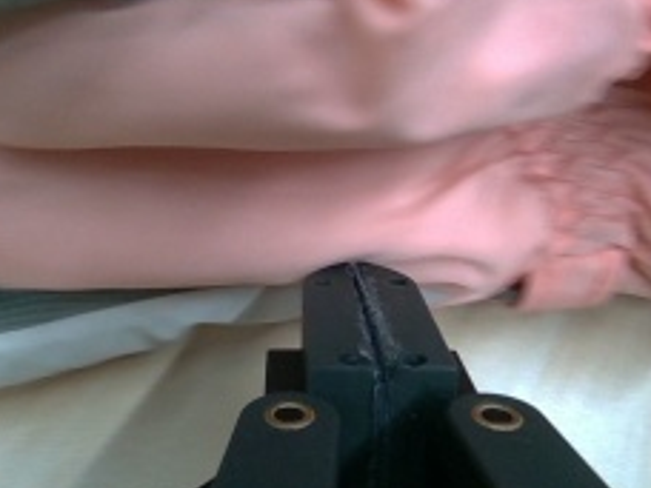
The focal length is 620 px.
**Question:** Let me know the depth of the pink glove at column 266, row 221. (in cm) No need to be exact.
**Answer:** 9 cm from the camera.

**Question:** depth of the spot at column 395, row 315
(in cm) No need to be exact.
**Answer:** Its depth is about 8 cm.

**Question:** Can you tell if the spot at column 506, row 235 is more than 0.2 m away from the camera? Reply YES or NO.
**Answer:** NO

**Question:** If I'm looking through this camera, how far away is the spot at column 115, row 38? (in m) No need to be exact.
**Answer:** It's roughly 0.07 m from the lens.

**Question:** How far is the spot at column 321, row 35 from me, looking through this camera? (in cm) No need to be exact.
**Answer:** Somewhere near 8 cm.

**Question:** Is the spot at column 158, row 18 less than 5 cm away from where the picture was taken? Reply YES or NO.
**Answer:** NO

